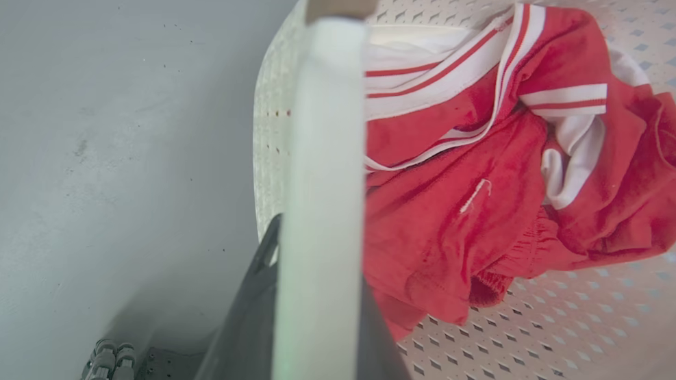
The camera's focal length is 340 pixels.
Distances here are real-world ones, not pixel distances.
1. Measure the straight-line distance from the point at (478, 322) to the point at (540, 31).
About 0.199 m apart.
2. Depth reading at the point at (505, 279)?
The camera is 0.242 m from the point at (505, 279).
3. I want to know how far the point at (565, 299) is from the camera.
Around 0.269 m.
4. Compare the depth of the point at (478, 322) and the point at (402, 31). Which is farther?
The point at (478, 322) is further away.
5. Depth estimate for the point at (425, 269), please.
Estimated at 0.220 m.
6. From this vantage point, how far off is the point at (540, 31)?
It's 0.209 m away.
7. how far away is the point at (376, 146) from the camera in this shot
The depth is 0.211 m.
